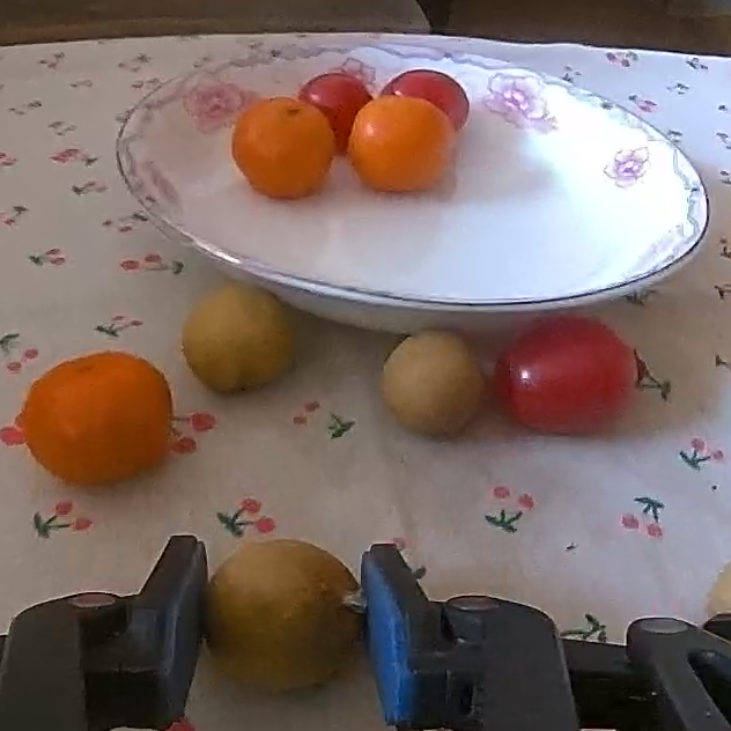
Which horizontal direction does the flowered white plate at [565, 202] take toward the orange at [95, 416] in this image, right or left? left
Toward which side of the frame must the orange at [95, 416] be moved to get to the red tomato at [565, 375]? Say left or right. right
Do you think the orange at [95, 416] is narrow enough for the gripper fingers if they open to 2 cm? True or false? false
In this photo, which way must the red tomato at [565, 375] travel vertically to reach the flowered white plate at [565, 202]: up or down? up
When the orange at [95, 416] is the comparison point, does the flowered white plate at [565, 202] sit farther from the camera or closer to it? farther
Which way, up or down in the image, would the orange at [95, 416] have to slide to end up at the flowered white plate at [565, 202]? up
